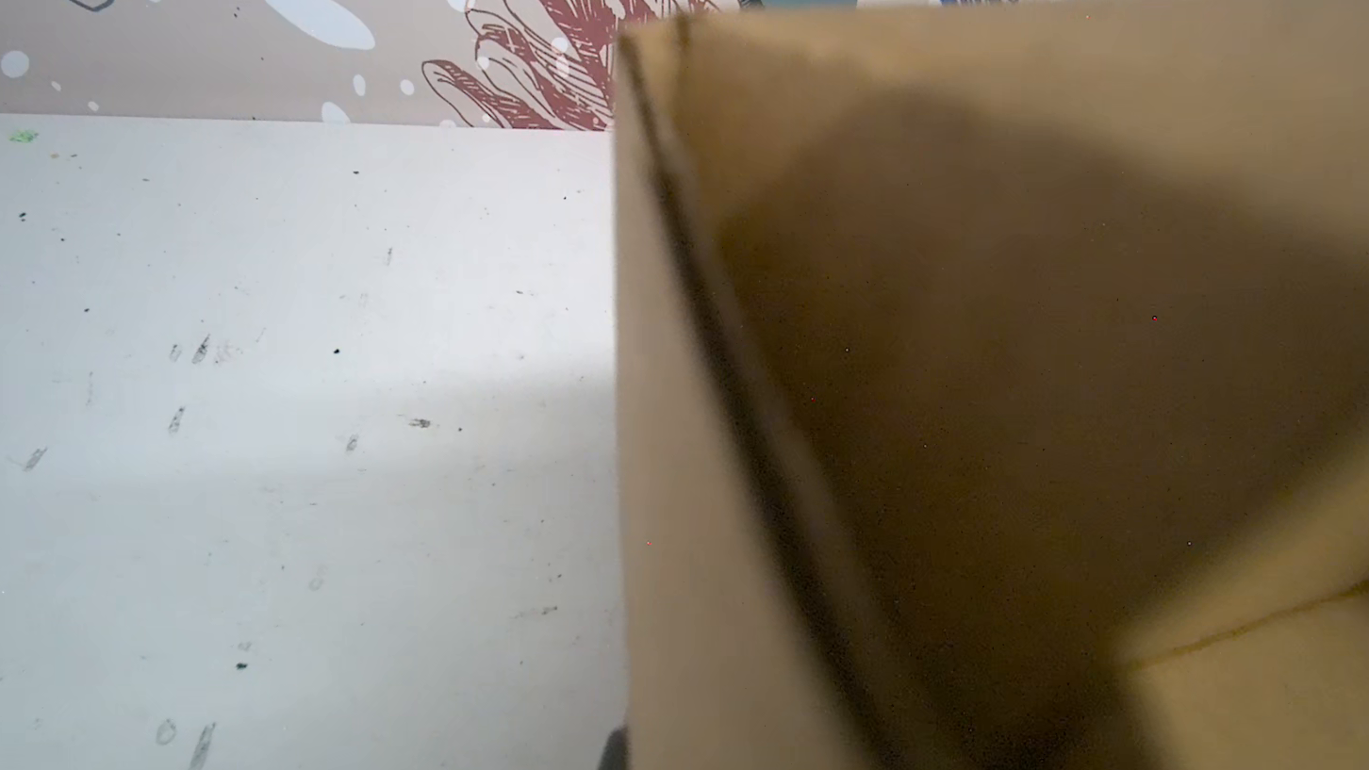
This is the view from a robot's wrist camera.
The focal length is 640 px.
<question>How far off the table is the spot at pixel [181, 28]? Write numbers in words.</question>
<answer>Thirty-five millimetres</answer>
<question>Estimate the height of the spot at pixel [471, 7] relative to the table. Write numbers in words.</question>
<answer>Fifty-five millimetres</answer>
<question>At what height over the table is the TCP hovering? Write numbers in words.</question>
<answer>Seventy-three millimetres</answer>
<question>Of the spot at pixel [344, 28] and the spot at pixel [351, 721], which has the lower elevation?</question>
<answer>The spot at pixel [351, 721]</answer>
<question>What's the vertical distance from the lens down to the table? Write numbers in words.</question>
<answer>One hundred seventy-four millimetres</answer>
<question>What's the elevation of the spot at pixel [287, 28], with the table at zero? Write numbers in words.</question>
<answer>Thirty-eight millimetres</answer>
